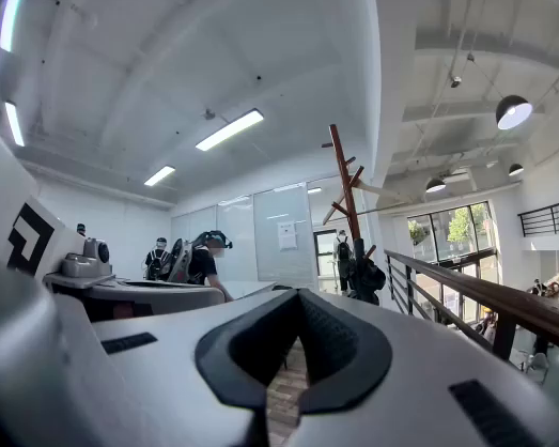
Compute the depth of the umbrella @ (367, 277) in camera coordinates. Approximately 17.2 in
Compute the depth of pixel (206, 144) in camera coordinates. Approximately 88.6 in
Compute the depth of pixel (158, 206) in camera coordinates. Approximately 177.4 in
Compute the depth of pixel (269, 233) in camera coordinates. Approximately 117.2 in
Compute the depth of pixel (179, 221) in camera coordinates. Approximately 172.9 in
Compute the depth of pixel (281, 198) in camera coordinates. Approximately 116.3 in
